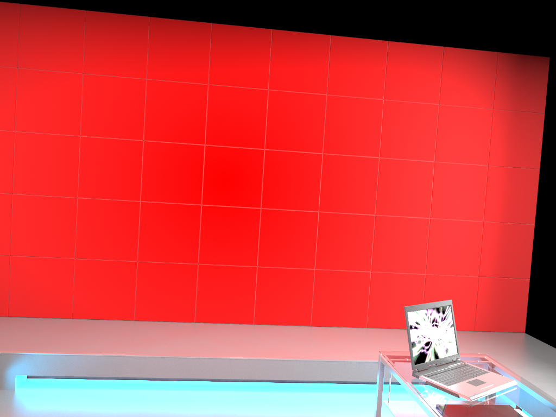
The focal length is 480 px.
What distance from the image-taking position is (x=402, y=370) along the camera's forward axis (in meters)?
2.09

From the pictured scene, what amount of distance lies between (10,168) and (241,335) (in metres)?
2.28

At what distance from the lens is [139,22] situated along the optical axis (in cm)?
389

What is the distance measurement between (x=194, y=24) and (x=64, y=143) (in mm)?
1424

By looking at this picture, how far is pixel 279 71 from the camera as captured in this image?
4.04m

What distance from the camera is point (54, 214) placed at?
390cm

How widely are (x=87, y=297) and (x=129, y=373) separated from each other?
0.99 metres

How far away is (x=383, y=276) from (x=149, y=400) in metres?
2.18

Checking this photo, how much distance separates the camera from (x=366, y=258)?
4212 millimetres

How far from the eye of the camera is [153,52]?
3.92 m

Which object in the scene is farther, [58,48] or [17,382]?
[58,48]

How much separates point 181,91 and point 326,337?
2335mm

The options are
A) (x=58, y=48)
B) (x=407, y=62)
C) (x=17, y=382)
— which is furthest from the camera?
(x=407, y=62)

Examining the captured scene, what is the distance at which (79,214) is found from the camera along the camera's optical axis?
12.9 feet

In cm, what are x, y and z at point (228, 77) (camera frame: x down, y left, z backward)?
(-109, 41, -399)

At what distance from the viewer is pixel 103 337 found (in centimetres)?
356

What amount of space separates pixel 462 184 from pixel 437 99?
79cm

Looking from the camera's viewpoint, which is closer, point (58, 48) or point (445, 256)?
point (58, 48)

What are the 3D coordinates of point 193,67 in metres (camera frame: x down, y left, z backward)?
(-1.16, 0.69, -3.96)

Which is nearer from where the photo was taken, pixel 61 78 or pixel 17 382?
pixel 17 382

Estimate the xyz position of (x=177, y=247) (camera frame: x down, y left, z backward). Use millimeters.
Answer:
(325, 842, -4025)

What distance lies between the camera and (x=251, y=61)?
13.2 feet

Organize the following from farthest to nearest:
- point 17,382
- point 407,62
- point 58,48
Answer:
point 407,62 → point 58,48 → point 17,382
